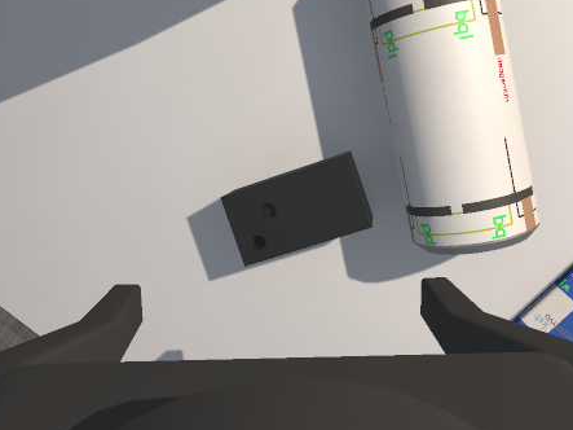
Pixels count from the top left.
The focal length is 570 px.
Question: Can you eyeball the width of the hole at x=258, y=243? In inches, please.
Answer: 0.3 in

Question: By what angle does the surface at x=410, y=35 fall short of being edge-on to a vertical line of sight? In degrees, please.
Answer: 62 deg

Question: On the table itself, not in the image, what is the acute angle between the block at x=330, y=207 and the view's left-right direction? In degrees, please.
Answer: 19 deg

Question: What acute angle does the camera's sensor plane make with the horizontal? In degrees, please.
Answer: 14 deg

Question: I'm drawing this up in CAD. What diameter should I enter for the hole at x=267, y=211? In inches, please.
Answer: 0.3 in

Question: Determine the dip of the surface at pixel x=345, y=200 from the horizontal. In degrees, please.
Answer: 0 deg

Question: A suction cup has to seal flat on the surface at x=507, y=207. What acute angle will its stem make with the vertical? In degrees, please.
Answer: 26 deg

